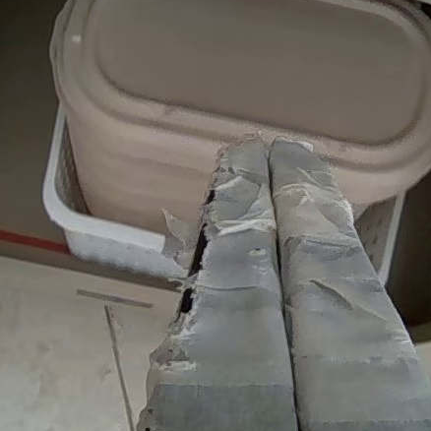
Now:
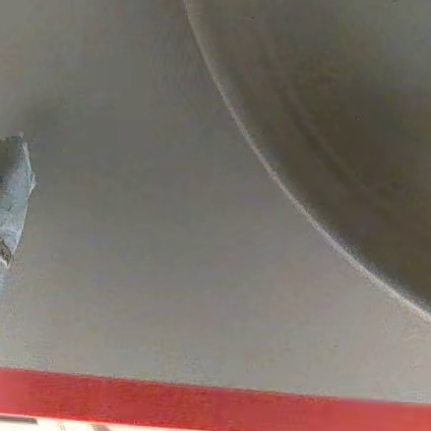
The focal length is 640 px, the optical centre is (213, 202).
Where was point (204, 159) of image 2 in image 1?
out of view
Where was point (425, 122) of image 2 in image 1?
out of view
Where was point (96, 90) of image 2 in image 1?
out of view
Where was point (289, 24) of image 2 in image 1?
out of view
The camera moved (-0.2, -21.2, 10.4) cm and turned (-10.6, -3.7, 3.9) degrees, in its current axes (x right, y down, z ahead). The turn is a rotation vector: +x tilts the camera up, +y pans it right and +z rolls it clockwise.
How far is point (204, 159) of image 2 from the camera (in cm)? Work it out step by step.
In image 1: out of view, so can't triangulate
Estimated depth ≈ 13.5 cm
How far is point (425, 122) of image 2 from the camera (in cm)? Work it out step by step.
In image 1: out of view, so can't triangulate
Estimated depth ≈ 14.3 cm
